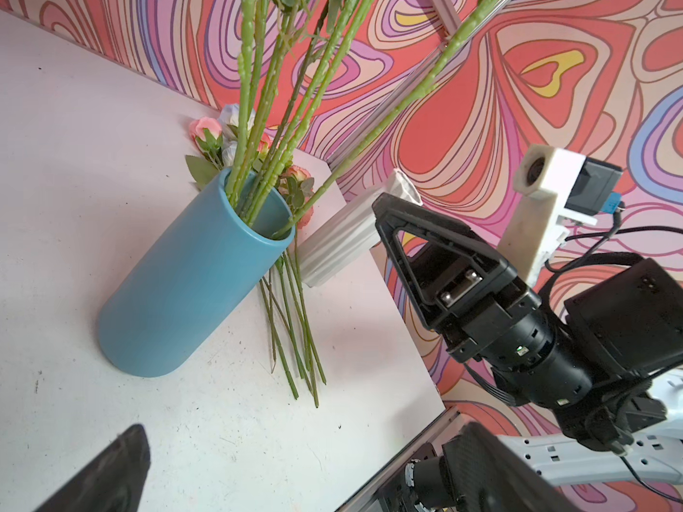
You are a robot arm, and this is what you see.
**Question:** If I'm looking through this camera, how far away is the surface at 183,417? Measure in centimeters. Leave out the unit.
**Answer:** 31.7

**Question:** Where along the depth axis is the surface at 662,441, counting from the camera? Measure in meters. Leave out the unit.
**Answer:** 0.414

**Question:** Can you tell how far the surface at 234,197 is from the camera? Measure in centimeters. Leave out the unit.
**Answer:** 22.1

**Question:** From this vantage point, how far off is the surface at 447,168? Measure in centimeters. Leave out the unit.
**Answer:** 85.3

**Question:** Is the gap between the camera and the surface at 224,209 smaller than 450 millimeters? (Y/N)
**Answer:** Y.

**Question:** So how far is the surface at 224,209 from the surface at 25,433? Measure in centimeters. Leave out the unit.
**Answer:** 23.0

